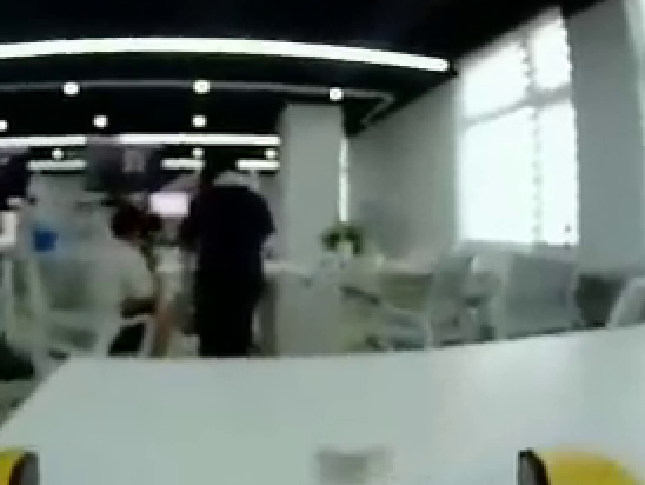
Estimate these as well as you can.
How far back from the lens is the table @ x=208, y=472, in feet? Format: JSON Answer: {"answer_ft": 1.7}
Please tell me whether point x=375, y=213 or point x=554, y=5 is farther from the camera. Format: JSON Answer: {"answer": "point x=375, y=213"}
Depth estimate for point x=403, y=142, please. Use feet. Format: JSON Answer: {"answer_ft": 19.1}
